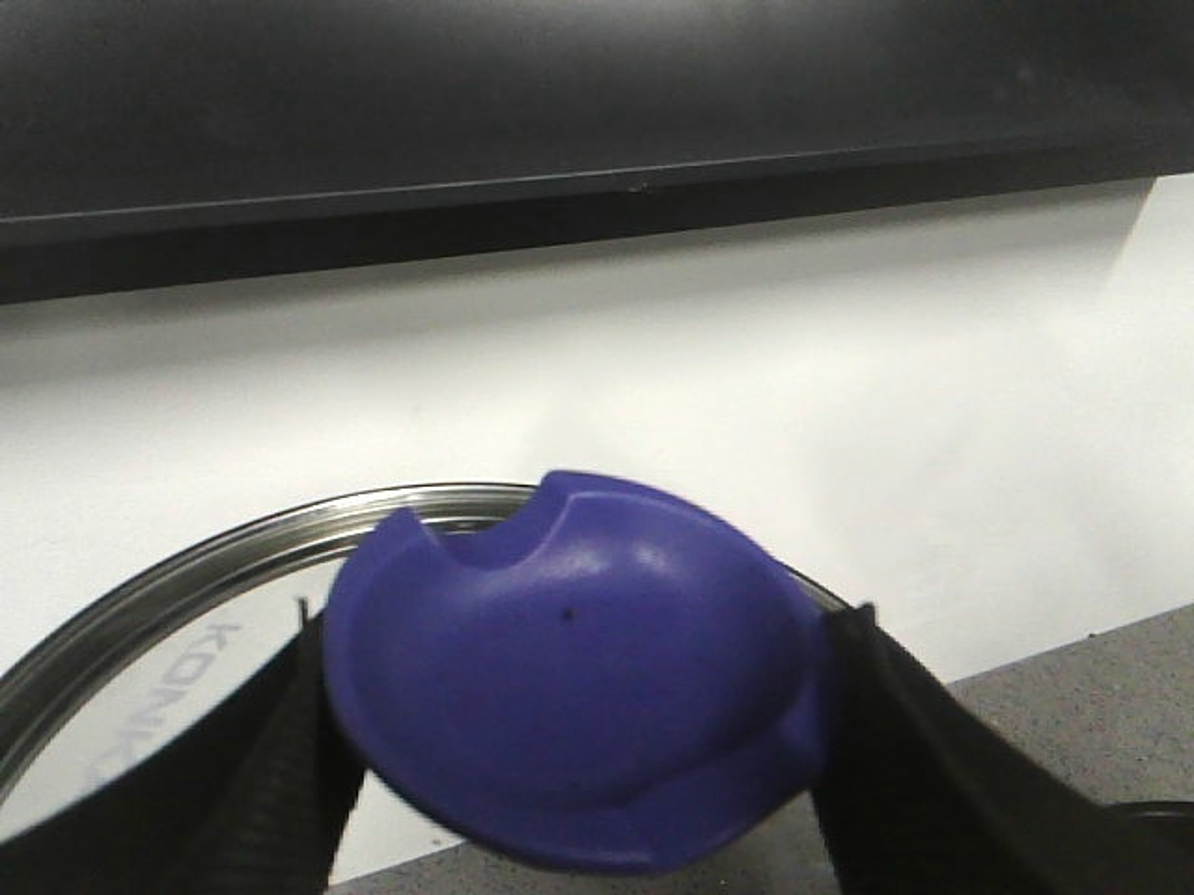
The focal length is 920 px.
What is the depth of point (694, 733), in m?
0.107
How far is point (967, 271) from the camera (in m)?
0.431
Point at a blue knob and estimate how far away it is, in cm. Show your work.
Location: (590, 679)
Endpoints: (324, 654), (833, 688)
Size in the image = sqrt((833 - 324)**2 + (688 - 654)**2) = 510 px
True size ~ 5.6 cm
Distance = focal length * true size / size in the image = 920 * 5.6 / 510 = 10.1 cm
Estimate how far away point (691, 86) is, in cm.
29.0
